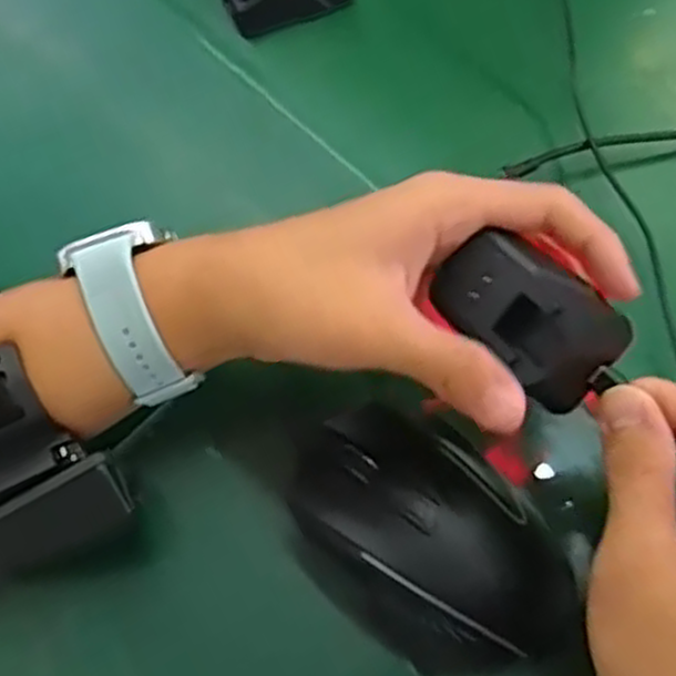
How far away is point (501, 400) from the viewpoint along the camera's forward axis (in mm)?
272

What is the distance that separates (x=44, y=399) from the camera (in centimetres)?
31.8

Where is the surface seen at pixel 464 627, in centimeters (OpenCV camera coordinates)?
(4.7, 10.8, 32.1)

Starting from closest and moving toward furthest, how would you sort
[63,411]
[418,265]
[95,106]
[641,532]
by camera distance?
1. [641,532]
2. [418,265]
3. [63,411]
4. [95,106]

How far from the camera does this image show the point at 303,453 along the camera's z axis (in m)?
0.356

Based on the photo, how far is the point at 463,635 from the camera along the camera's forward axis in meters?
0.323

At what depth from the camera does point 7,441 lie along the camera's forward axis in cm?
32.2

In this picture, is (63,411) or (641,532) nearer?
(641,532)

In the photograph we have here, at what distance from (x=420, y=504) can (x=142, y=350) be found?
11.8 cm

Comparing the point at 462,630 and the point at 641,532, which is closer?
the point at 641,532

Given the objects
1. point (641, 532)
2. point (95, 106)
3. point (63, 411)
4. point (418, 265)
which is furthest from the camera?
point (95, 106)

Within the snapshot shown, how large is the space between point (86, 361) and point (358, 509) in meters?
0.115

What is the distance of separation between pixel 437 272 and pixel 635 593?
125 mm

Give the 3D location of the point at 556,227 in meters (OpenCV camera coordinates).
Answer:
(0.077, -0.039, 0.300)

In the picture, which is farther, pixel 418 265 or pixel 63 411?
pixel 63 411

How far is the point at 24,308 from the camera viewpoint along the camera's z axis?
32.4 cm

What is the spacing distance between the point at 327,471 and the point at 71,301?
11.8cm

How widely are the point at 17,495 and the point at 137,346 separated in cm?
7.3

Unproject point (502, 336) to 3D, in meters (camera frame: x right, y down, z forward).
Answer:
(0.055, -0.001, 0.285)

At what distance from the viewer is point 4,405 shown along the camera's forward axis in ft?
1.030

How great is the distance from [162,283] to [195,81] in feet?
0.657

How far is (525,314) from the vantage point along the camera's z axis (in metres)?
0.283

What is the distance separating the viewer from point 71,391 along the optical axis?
320 millimetres
